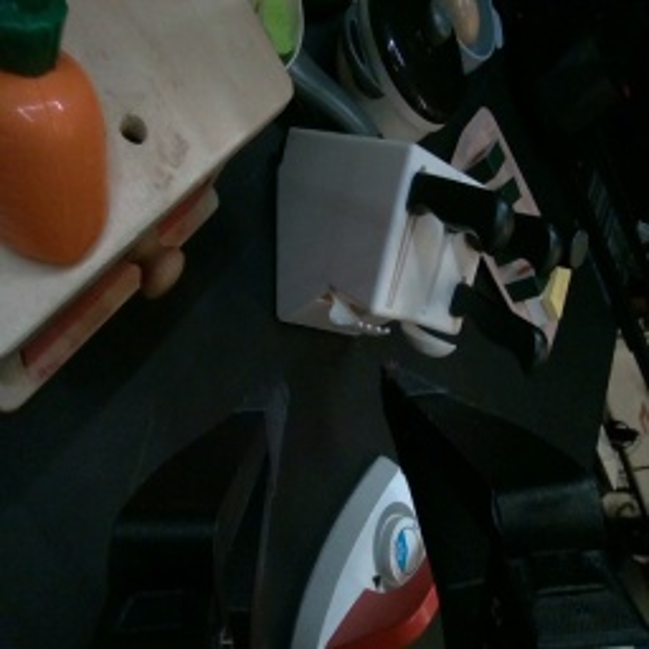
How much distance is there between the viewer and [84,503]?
7.77 inches

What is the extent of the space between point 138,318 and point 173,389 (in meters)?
0.036

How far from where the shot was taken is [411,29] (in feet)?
0.964

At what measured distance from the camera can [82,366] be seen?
0.205 meters

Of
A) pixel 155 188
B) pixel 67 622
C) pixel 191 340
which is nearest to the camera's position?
pixel 155 188

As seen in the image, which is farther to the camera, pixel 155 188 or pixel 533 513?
pixel 155 188

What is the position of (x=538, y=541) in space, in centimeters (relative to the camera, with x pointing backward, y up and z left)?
(-7.3, -3.0, -3.9)

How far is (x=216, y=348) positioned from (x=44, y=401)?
0.294 ft

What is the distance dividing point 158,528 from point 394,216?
144mm

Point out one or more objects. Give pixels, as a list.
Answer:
- white knife block (384, 242)
- box (128, 128)

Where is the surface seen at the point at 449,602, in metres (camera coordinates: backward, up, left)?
(-0.101, -0.053, -0.032)

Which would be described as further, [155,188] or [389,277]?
[389,277]

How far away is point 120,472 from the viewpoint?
0.208 m

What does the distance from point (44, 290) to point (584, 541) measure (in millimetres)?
137

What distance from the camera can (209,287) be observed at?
248mm

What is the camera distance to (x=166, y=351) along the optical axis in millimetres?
229

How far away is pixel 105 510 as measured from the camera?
20.1cm

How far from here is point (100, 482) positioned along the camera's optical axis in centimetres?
20.2
